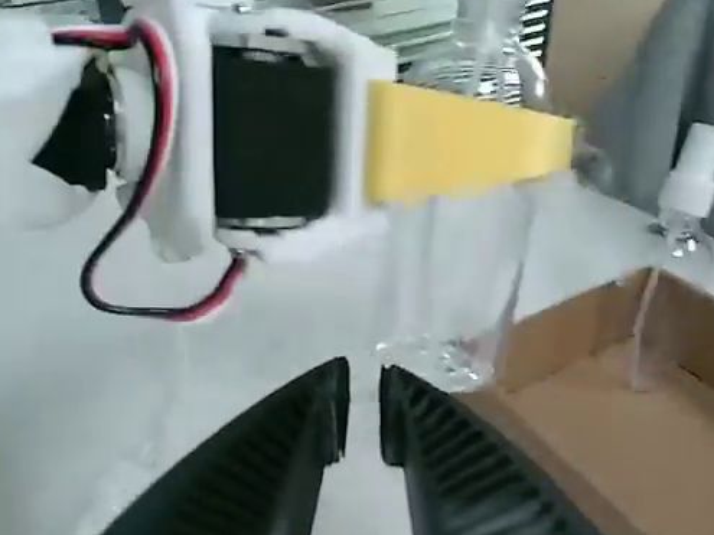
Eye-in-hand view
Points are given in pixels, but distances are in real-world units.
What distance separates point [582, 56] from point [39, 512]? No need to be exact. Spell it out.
One hundred twenty-one centimetres

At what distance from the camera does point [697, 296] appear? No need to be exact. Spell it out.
Thirty-six centimetres

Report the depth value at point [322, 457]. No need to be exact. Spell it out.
Twelve centimetres

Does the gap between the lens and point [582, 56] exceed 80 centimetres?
Yes

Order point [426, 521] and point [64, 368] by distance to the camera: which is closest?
Point [426, 521]

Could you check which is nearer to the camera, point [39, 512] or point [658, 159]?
Point [39, 512]

